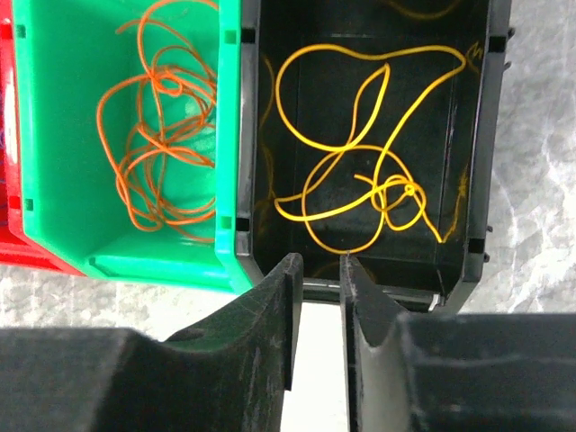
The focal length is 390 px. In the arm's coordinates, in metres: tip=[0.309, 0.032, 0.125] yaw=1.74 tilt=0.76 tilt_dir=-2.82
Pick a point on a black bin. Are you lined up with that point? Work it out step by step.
Black bin: at (428, 272)
Going straight down, the gripper lands at: (353, 221)
Error right in the image ≈ 0.051 m
Error up in the image ≈ -0.031 m
Image right, in the arm's axes = (cos(yaw), sin(yaw)) = (cos(1.74), sin(1.74)) = (-0.168, 0.986)
Image up, in the arm's axes = (-sin(yaw), cos(yaw)) = (-0.986, -0.168)
Move = error right × image right + error up × image up = 0.051 × (-0.168, 0.986) + (-0.031) × (-0.986, -0.168) = (0.022, 0.055) m
Target = tip + move = (0.309, 0.032) + (0.022, 0.055) = (0.331, 0.087) m
Length of the move = √(0.022² + 0.055²) = 0.059 m
Lined up (within 0.02 m)? 0.059 ≥ 0.02, so no
